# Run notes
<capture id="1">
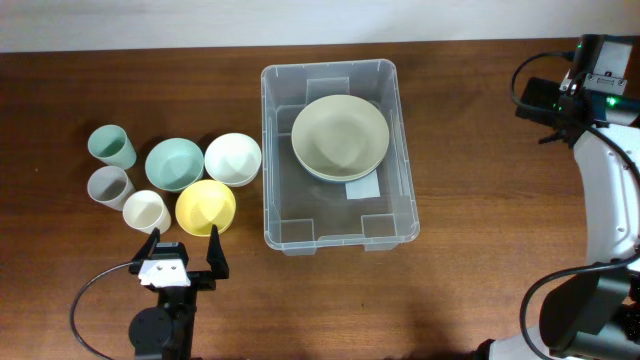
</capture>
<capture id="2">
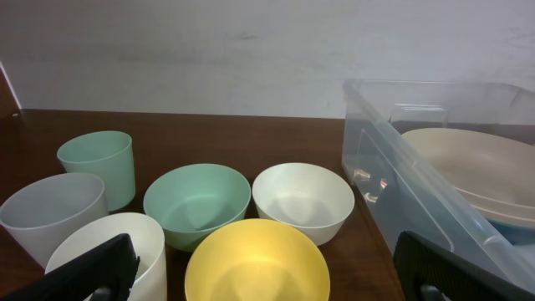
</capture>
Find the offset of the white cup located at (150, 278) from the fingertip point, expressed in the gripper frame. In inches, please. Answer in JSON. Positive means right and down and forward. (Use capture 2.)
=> {"right_in": -3, "down_in": 3, "forward_in": 2}
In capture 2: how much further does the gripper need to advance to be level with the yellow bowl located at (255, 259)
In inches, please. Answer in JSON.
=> {"result_in": 5}
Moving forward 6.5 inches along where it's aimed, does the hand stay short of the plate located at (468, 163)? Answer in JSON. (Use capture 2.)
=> {"result": true}
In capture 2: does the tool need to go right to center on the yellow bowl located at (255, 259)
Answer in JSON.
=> {"result": false}
